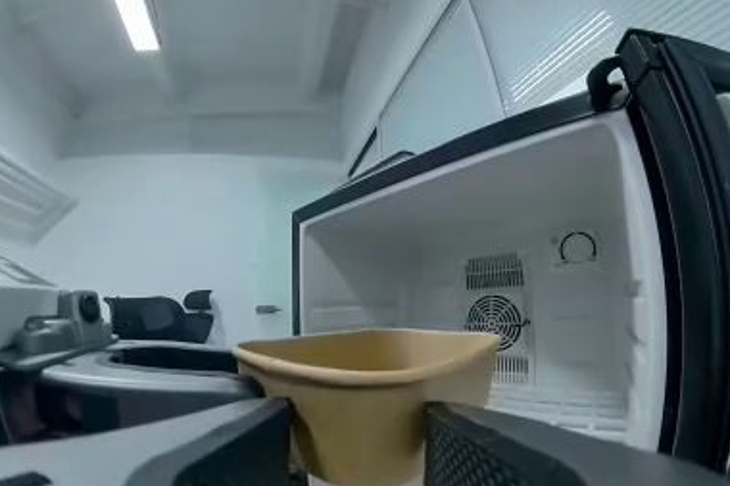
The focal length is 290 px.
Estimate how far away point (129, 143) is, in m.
2.24
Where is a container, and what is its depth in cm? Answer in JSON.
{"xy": [358, 392], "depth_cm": 9.3}
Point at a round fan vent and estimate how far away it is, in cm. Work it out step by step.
Location: (490, 314)
Endpoints: (472, 304), (519, 334)
Apparent size = sqrt((519 - 472)^2 + (334 - 304)^2) = 56 px
Physical size: about 7.9 cm
Distance = focal length * physical size / apparent size = 290 * 7.9 / 56 = 40.9 cm
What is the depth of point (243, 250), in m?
2.44
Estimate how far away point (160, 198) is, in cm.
228.1
